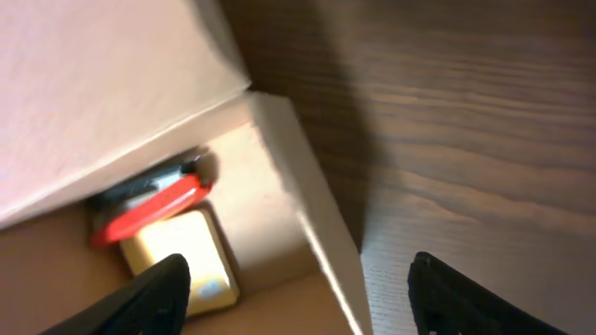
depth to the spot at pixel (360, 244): 233 millimetres.
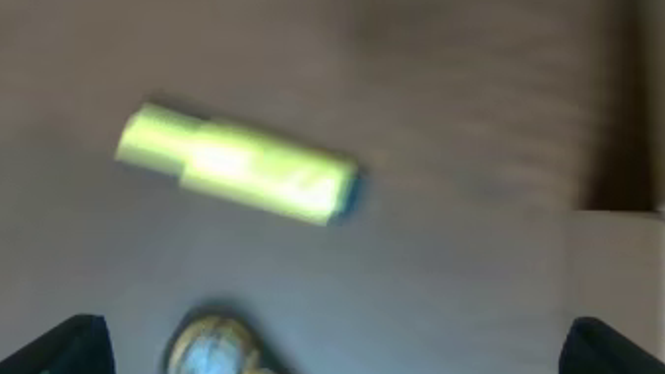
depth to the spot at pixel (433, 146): 318 millimetres.
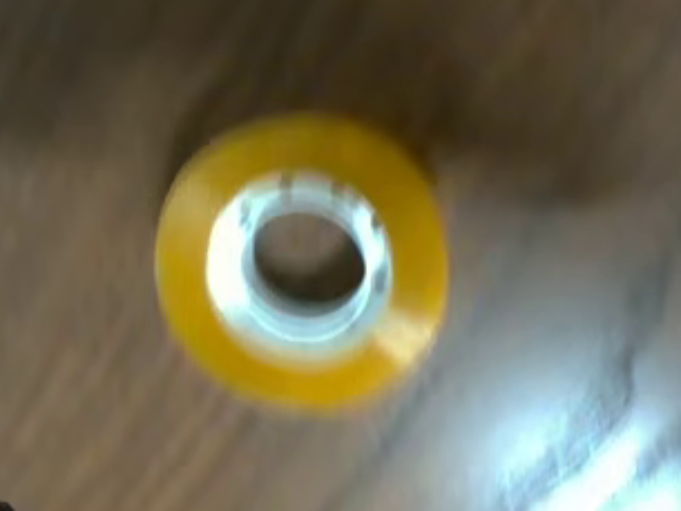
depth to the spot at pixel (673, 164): 138 millimetres.
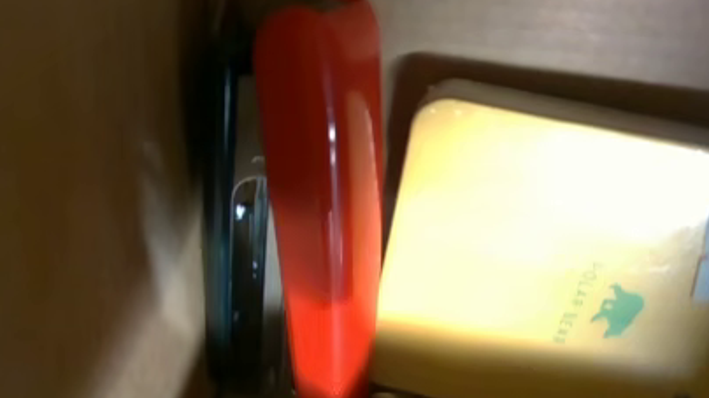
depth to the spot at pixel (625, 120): 109 millimetres.
